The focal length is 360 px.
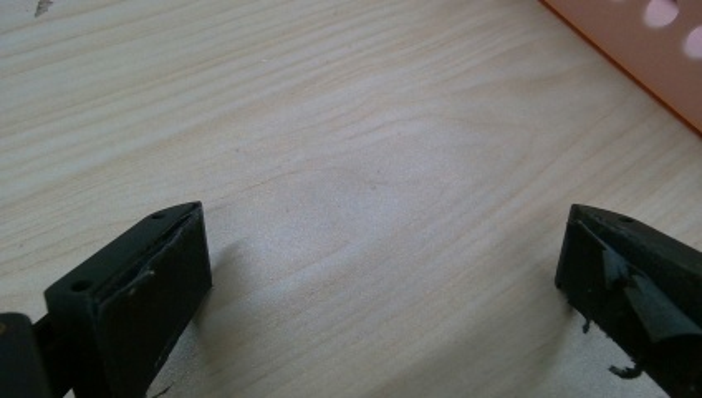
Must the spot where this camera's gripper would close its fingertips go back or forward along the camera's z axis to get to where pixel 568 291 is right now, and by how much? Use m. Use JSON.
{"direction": "back", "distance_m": 0.025}

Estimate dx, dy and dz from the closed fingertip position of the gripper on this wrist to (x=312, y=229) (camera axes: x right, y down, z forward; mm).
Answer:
(-21, 2, -5)

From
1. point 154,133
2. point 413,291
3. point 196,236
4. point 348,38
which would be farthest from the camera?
point 348,38

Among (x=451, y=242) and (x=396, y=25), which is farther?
(x=396, y=25)

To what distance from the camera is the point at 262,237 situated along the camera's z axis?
0.108 m

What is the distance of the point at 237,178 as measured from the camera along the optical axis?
116 millimetres

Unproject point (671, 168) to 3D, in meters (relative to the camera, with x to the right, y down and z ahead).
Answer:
(0.109, -0.011, 0.122)

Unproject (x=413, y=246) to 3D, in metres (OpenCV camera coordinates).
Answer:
(0.018, 0.014, 0.107)

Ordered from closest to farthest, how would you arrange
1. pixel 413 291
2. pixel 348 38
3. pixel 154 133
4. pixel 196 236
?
pixel 196 236, pixel 413 291, pixel 154 133, pixel 348 38

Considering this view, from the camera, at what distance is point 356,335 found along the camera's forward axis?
9.7 cm

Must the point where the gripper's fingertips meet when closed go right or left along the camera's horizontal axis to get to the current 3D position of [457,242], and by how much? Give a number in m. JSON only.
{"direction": "right", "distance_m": 0.023}

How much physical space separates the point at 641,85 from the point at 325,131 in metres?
0.123

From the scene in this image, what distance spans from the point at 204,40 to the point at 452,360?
0.469 ft

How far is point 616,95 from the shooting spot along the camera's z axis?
13.4cm

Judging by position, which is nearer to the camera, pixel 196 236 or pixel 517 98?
pixel 196 236

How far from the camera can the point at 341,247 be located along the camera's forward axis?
0.350 feet

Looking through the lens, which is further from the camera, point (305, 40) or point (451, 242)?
point (305, 40)

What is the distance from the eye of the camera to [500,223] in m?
0.112

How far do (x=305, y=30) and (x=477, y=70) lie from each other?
0.229ft

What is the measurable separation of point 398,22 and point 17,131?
145 mm

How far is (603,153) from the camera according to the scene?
0.404 ft

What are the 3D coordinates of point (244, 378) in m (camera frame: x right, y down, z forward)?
(-0.027, 0.046, 0.092)

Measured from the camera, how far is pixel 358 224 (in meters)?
0.110

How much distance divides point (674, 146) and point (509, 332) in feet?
0.307

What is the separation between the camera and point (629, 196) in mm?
117

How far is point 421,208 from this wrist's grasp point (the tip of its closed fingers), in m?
0.013

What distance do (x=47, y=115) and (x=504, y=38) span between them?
6.83 inches
